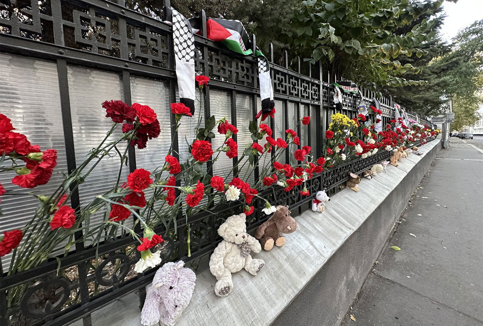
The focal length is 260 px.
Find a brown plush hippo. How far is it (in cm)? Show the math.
Position in the image: (276, 228)
Opposite edges: (261, 247), (289, 211)
Span in pixels = √((289 − 261)² + (247 − 211)²) = 46 px
Physical span ≈ 16.2 cm
Distance from the camera = focal length × physical span ÷ span in pixels = 260 × 16.2 ÷ 46 = 91.6 cm
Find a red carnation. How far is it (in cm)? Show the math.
Position in the image: (33, 178)
Opposite edges: (12, 182), (52, 172)
Span in pixels = √((52 − 12)² + (182 − 172)²) = 41 px
Physical span ≈ 7.1 cm
Distance from the camera = focal length × physical span ÷ span in pixels = 260 × 7.1 ÷ 41 = 45.0 cm
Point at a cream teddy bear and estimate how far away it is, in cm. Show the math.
Position in the image: (233, 254)
Opposite edges: (223, 296), (243, 214)
Span in pixels = √((243 − 223)² + (296 − 214)²) = 84 px
Physical span ≈ 25.9 cm
Distance from the camera = focal length × physical span ÷ span in pixels = 260 × 25.9 ÷ 84 = 80.2 cm
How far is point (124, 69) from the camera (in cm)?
64.8
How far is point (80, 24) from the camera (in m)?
0.60
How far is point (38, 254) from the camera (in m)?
0.53
